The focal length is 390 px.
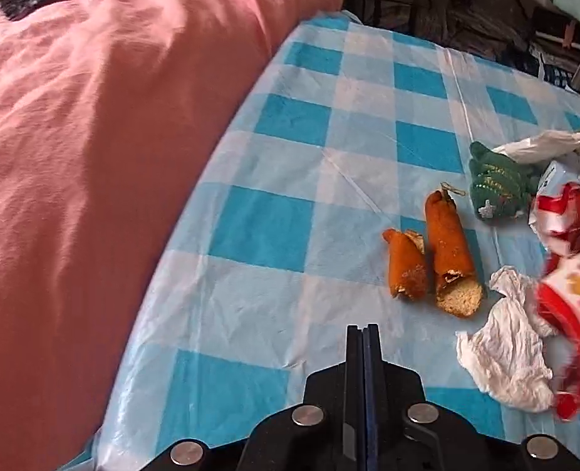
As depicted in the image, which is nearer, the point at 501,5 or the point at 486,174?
the point at 486,174

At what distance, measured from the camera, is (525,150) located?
0.24 m

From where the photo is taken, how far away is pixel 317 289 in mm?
206

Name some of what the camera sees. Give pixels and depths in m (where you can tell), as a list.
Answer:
- crumpled white tissue (510,347): 0.176 m
- green plush toy (498,184): 0.237 m
- pink duvet (12,184)

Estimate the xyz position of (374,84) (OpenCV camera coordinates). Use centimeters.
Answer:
(7.8, -14.6, 34.4)

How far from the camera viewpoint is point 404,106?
0.33 metres

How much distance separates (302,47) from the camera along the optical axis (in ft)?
1.23

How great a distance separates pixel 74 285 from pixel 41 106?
13.1 cm

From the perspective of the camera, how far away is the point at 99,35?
270 mm

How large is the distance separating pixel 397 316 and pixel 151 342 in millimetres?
128

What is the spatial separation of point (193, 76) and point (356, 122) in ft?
0.46

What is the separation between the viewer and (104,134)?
223 mm

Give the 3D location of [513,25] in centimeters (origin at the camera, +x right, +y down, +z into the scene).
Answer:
(85.2, -85.5, 118.1)

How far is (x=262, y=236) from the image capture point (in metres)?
0.23

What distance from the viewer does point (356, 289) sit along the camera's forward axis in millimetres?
206

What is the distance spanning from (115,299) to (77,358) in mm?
39

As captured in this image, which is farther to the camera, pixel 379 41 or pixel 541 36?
pixel 541 36

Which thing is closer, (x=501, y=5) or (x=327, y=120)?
(x=327, y=120)
